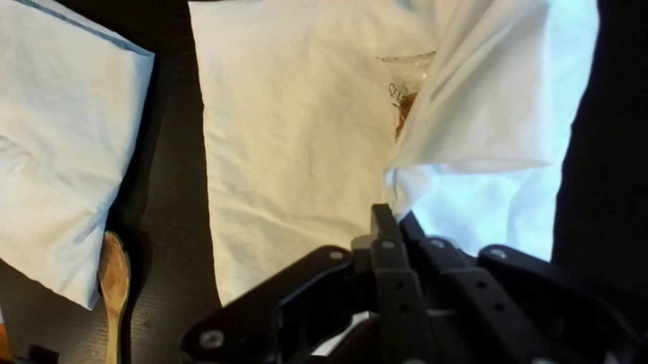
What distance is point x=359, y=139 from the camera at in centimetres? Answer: About 24.7 centimeters.
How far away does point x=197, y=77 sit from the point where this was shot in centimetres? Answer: Somewhere near 29.5 centimeters.
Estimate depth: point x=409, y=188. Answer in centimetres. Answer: The camera is 15.6 centimeters from point x=409, y=188.
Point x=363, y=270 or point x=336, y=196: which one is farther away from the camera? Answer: It's point x=336, y=196.
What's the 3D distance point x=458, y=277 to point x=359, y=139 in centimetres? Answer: It comes to 15.6 centimeters.
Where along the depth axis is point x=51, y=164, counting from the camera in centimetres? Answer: The depth is 34.3 centimeters.
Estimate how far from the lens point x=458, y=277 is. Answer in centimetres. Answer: 10.1 centimeters or so.
